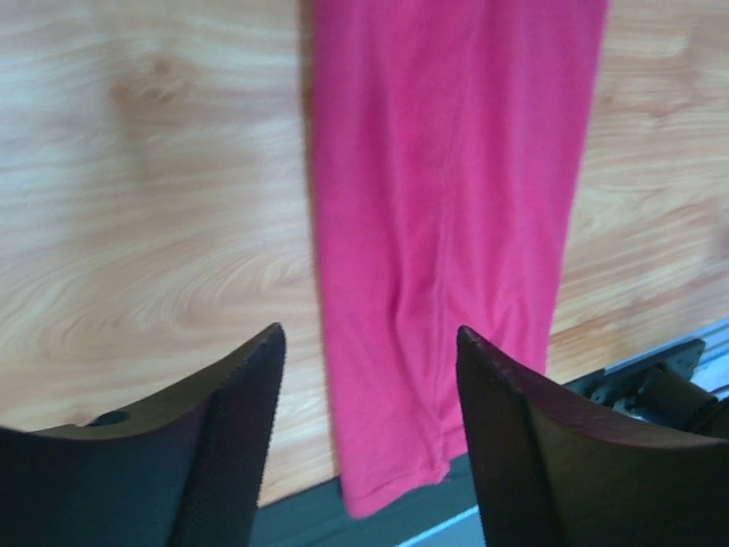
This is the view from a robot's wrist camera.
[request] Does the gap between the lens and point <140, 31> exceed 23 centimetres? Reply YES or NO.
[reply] NO.
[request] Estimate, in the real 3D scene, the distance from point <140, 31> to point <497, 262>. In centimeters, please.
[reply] Approx. 24.2 centimetres.
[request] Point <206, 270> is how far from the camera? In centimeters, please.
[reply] Approx. 22.0 centimetres.
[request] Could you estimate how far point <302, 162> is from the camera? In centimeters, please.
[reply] Approx. 21.9 centimetres.
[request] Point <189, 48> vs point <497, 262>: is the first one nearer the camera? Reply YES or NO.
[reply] YES.
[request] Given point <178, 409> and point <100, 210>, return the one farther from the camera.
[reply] Point <100, 210>.
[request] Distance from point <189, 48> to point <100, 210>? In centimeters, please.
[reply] Approx. 7.7 centimetres.
